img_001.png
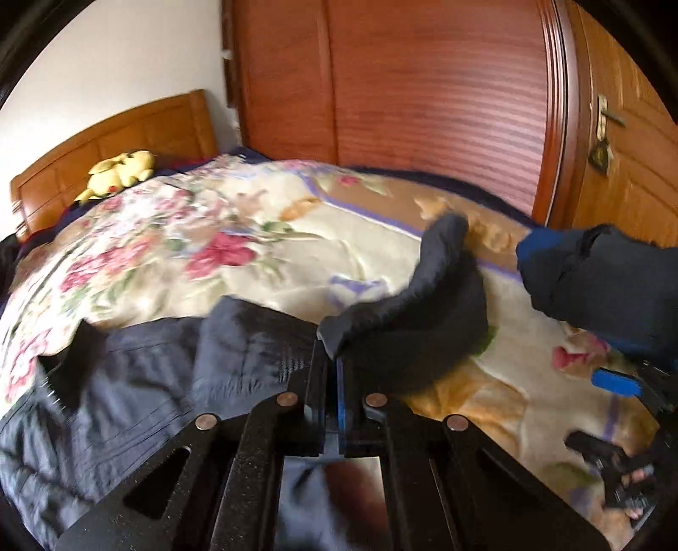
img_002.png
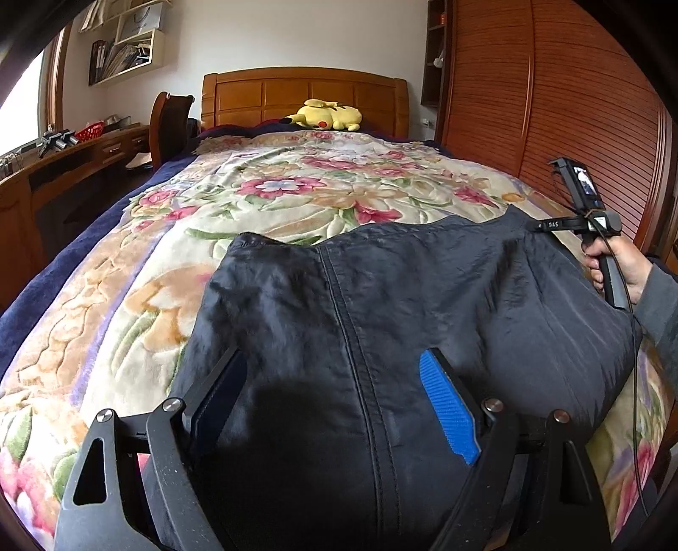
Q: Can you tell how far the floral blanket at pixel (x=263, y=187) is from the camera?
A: Roughly 564 millimeters
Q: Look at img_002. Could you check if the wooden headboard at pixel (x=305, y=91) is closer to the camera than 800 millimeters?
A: No
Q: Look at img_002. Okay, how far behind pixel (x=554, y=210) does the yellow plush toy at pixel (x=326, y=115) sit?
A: Roughly 726 millimeters
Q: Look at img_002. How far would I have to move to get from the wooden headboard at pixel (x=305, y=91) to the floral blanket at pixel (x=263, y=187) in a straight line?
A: Roughly 1306 millimeters
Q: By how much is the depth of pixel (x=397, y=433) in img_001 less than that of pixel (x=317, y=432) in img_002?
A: 52 millimeters
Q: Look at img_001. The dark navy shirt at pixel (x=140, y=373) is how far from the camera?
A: Roughly 215 millimeters
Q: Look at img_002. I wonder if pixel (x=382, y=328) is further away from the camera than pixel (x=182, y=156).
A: No
